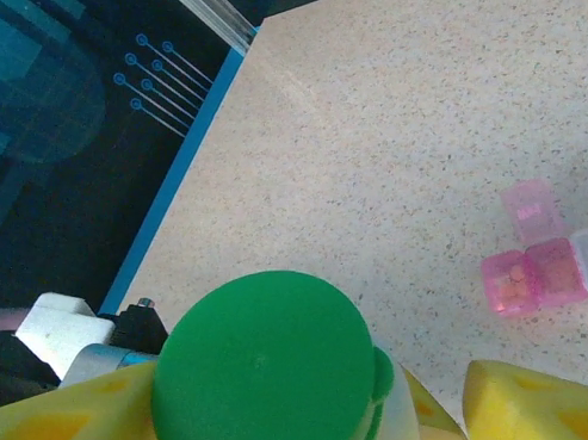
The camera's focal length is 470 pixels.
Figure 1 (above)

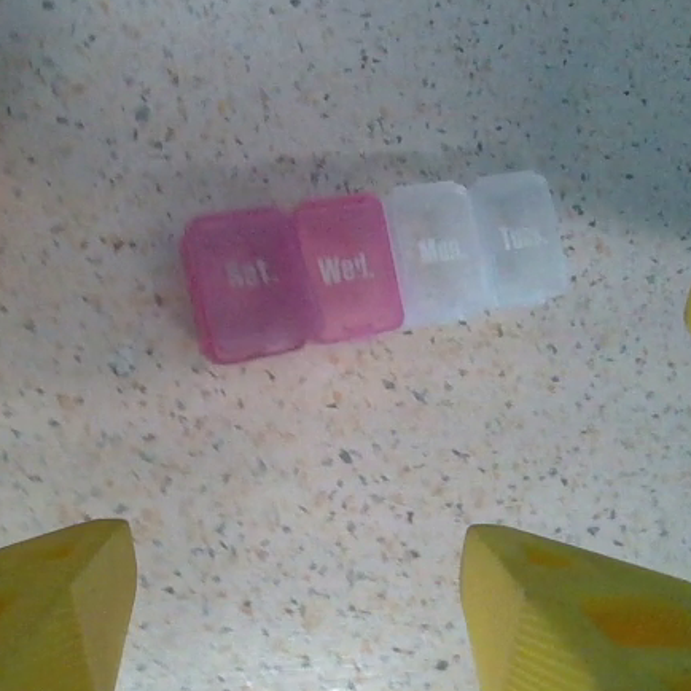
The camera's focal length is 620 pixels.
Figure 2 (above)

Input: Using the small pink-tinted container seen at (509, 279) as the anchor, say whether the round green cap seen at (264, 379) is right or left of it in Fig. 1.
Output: left
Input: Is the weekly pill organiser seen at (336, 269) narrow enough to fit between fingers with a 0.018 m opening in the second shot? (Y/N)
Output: N
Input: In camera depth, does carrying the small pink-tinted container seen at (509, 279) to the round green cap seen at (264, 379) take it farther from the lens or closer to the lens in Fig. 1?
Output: closer
